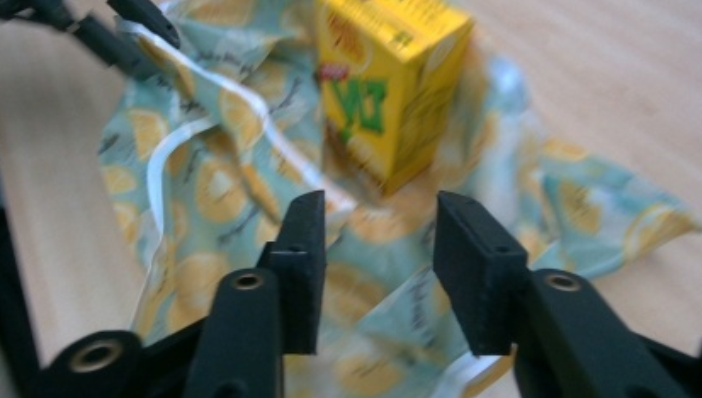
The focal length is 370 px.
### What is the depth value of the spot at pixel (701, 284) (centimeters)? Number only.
20.4

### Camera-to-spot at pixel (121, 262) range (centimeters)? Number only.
21.3

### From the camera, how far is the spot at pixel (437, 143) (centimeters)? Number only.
21.9

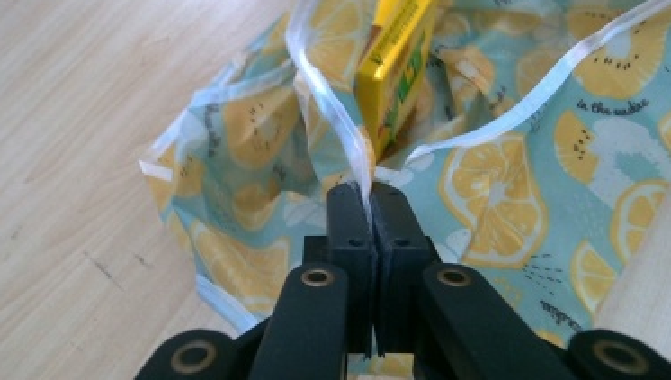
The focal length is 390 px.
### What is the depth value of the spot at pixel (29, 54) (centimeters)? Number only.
32.0

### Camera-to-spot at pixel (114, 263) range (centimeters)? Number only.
25.2

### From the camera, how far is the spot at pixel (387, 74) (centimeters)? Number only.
17.0

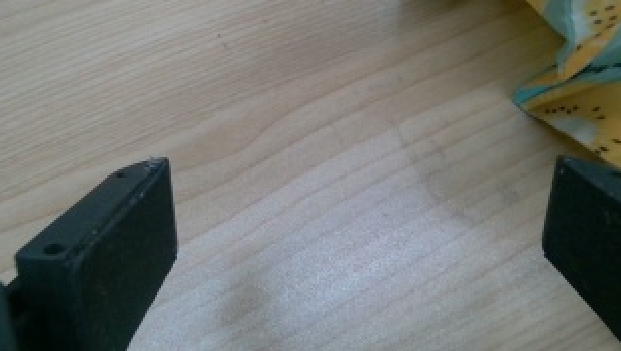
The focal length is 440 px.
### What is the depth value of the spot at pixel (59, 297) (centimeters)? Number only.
6.1

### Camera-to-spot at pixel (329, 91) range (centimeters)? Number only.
15.3

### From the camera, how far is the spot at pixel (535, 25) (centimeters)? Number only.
15.8

